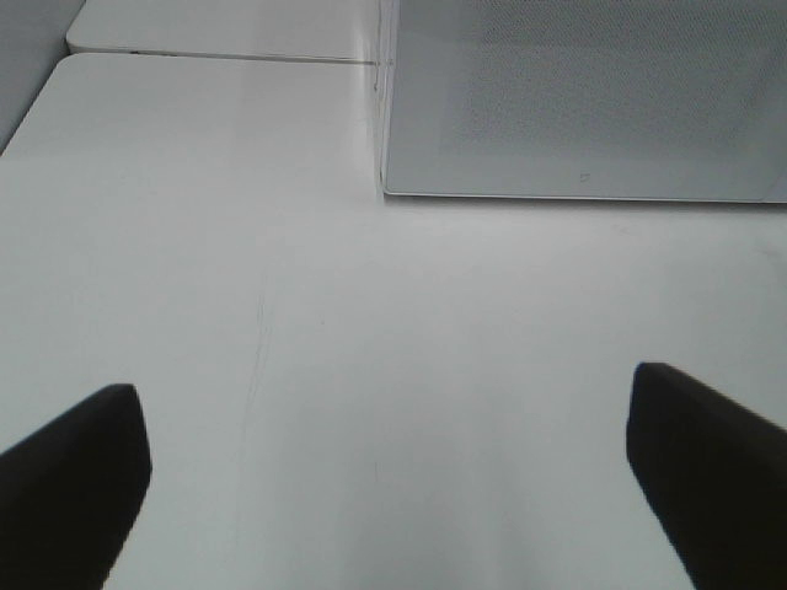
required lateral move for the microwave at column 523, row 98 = Right.
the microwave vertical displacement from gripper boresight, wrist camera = Up 3 cm.
